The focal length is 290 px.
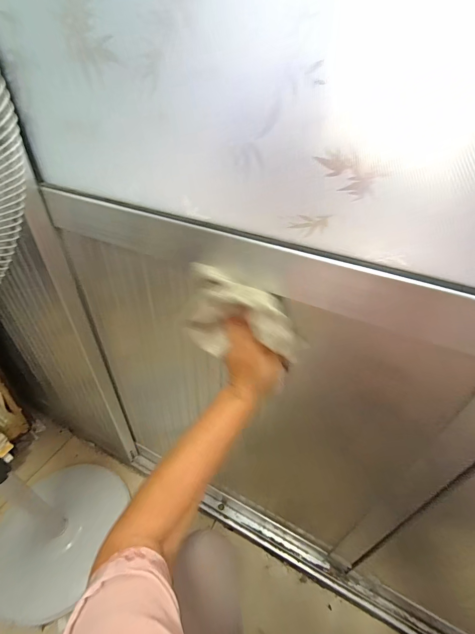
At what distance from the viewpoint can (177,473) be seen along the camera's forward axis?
0.35 metres

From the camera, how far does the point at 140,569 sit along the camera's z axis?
0.867 feet

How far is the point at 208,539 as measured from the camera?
0.49 meters

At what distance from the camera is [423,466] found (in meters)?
0.75

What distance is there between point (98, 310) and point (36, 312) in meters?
0.20

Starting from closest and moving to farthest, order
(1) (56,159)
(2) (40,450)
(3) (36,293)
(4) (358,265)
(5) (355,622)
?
(4) (358,265), (1) (56,159), (3) (36,293), (5) (355,622), (2) (40,450)

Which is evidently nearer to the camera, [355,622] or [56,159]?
[56,159]

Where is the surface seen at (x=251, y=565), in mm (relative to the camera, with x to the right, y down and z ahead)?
(40, 702, 827)

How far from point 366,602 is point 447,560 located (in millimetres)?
234

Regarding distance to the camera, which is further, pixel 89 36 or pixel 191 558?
pixel 191 558

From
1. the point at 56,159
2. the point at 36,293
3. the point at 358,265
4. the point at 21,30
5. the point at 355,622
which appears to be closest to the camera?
the point at 358,265

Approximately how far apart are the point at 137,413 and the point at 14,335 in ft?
1.35

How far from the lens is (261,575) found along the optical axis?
0.81 metres

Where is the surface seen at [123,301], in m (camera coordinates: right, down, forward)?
(-0.215, -0.029, 0.555)

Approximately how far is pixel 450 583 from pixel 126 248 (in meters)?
1.06

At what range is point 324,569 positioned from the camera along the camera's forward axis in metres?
0.81

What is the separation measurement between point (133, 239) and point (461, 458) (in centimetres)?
83.9

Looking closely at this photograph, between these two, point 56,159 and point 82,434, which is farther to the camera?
point 82,434

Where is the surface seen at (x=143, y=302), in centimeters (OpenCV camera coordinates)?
(-16.8, -2.7, 52.6)

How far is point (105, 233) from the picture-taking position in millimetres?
472

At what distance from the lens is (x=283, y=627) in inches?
29.70

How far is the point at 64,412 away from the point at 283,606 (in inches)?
35.82

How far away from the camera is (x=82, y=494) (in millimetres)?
905
